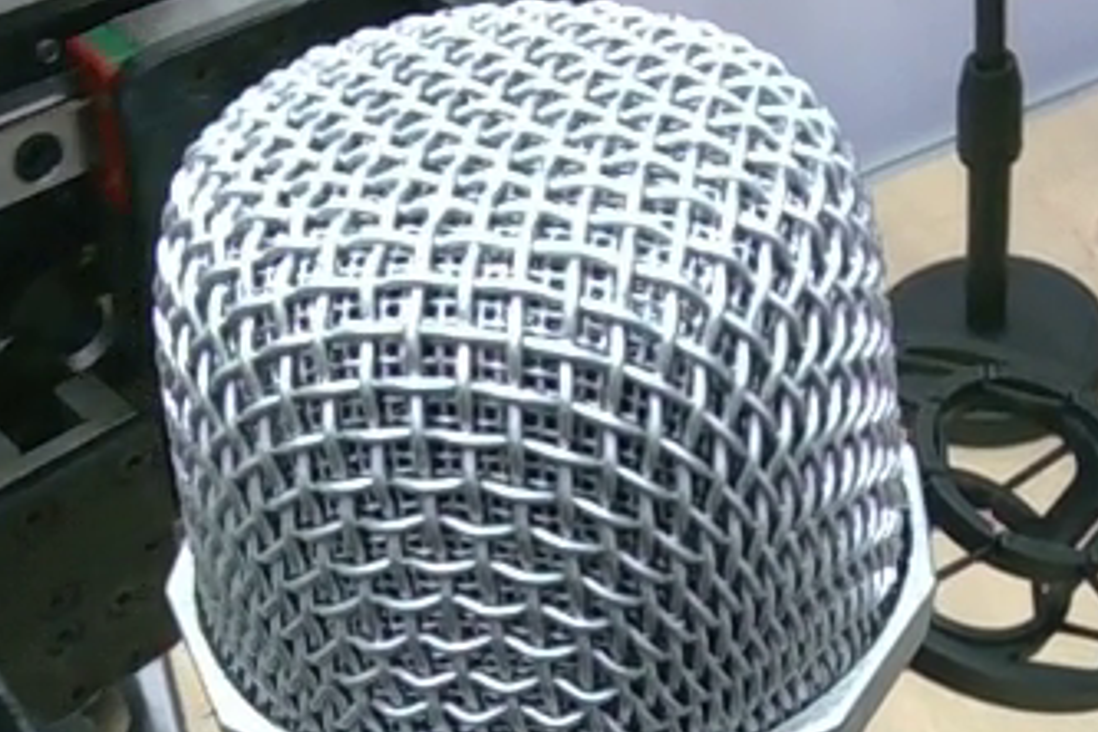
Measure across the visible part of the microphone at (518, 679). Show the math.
Physical size ≈ 4.4 cm
Endpoints: (211, 695), (906, 659)
Size in the image = √((906 − 211)² + (695 − 659)²) = 696 px
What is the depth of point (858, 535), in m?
0.087
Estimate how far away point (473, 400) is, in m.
0.074
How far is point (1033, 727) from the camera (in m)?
0.520
